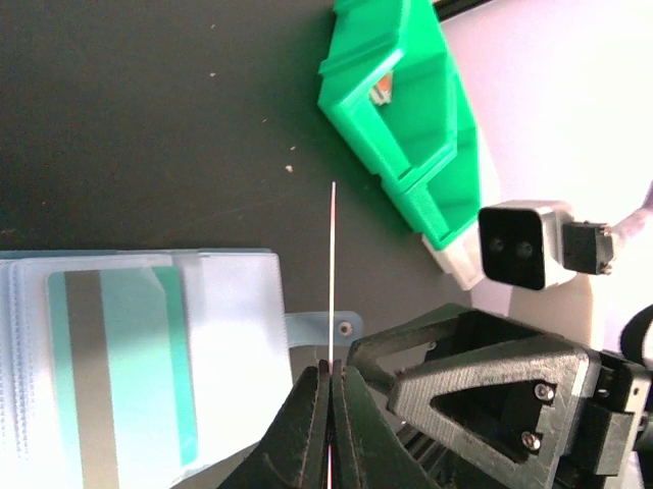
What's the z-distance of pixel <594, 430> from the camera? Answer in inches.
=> 6.1 inches
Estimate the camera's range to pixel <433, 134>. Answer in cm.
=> 37.6 centimetres
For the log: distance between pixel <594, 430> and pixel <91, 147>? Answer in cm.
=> 23.1 centimetres
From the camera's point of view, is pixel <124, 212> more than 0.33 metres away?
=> nope
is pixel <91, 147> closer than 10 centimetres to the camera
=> nope
